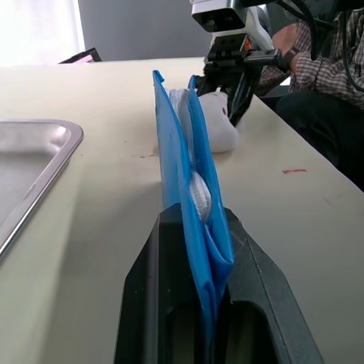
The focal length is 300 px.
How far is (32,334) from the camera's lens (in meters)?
0.13

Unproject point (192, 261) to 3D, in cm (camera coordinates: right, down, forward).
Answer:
(0.2, 1.7, 6.2)

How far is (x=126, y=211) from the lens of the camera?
0.21 meters

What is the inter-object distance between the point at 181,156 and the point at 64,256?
0.388 feet

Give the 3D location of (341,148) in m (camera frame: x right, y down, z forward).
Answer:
(0.426, -0.091, 0.825)

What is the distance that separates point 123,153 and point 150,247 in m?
0.22

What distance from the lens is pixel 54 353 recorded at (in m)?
0.12

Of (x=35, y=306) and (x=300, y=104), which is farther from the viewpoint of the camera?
(x=300, y=104)

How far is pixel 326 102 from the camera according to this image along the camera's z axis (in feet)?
2.72

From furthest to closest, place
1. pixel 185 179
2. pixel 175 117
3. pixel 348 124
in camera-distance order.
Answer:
pixel 348 124
pixel 175 117
pixel 185 179

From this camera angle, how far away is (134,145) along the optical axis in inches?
11.63

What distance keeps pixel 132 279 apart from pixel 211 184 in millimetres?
32

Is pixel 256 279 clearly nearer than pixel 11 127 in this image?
Yes

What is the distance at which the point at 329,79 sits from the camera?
0.85 metres

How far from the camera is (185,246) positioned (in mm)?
67

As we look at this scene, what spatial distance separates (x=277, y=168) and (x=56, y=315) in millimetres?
200

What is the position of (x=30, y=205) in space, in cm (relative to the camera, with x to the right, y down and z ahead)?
(-10.3, 1.6, 19.6)

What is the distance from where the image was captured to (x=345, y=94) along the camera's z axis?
0.84m

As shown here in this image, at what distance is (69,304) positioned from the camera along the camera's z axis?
0.471 feet

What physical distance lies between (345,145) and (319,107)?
0.12 metres

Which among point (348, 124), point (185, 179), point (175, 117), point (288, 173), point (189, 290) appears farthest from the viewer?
point (348, 124)

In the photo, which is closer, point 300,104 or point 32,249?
point 32,249

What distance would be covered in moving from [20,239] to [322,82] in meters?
0.91
